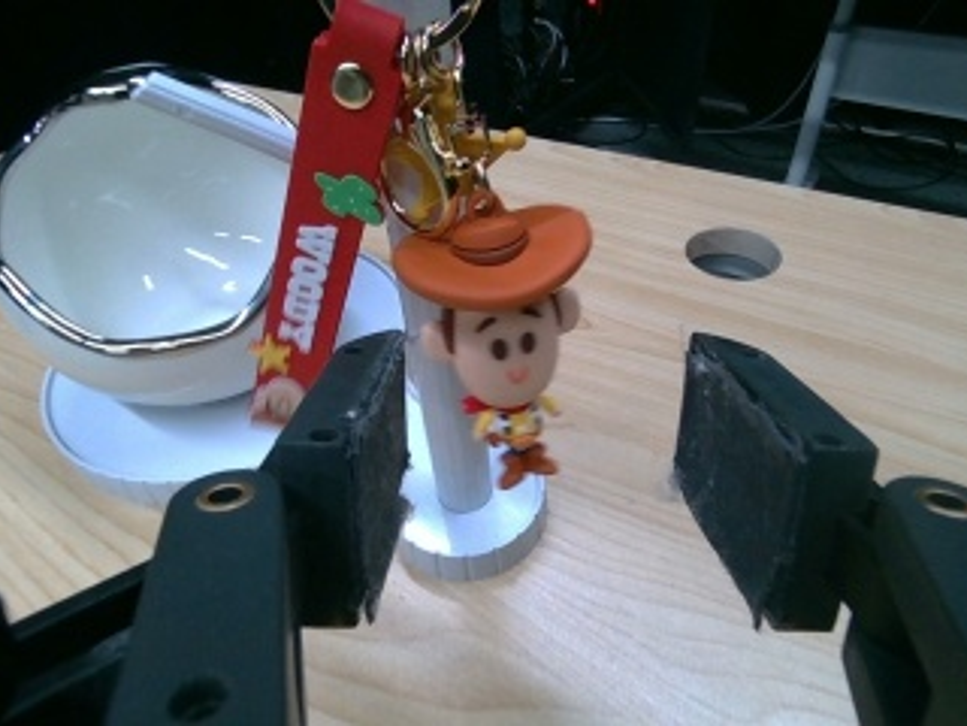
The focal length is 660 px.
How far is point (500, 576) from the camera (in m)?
0.23
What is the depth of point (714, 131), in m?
1.89
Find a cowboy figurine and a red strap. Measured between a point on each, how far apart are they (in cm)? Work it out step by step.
Cowboy figurine: at (494, 270), depth ≈ 12.7 cm
Red strap: at (342, 131), depth ≈ 12.4 cm
Gap in the image plane ≈ 3.9 cm
Depth gap = 12.7 - 12.4 = 0.3 cm
Straight-line distance = sqrt(gap in the image plane^2 + depth gap^2) = sqrt(3.9^2 + 0.3^2) = 3.9 cm
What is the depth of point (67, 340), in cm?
22.1
